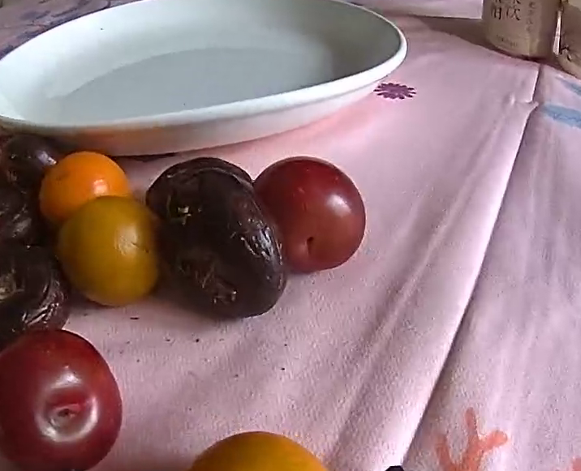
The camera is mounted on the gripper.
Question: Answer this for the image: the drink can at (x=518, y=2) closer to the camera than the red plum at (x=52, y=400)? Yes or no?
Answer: no

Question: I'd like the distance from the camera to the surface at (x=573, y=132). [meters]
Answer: 0.262

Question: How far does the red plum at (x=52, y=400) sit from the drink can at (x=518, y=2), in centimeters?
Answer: 40.9

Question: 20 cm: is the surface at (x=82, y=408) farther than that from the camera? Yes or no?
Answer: no

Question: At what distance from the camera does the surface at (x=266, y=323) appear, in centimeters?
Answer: 15.9

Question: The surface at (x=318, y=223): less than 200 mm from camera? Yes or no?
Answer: yes

